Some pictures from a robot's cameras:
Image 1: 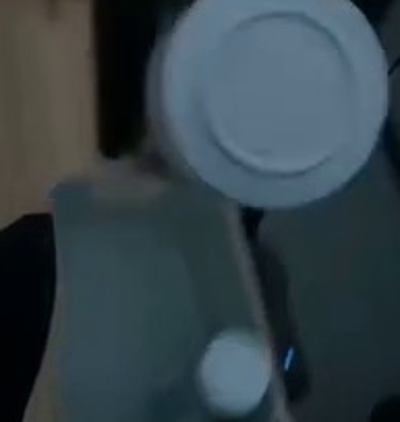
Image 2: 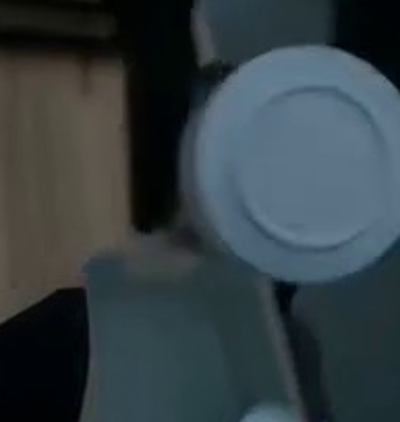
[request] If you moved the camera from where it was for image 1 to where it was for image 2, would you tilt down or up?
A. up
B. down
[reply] A
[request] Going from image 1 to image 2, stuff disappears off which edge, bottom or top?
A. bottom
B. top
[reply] A
